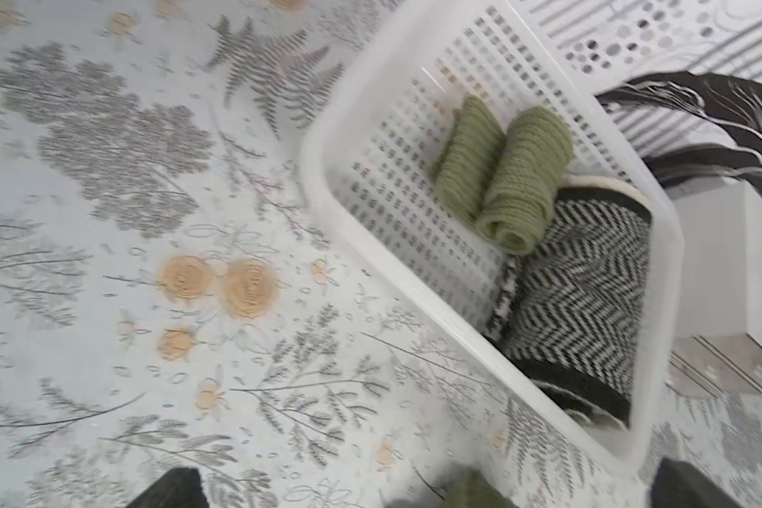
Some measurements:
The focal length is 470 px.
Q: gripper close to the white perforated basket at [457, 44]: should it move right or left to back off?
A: Left
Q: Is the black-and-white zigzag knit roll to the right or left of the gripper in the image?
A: Right
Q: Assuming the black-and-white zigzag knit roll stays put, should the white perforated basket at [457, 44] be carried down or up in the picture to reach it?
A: Down
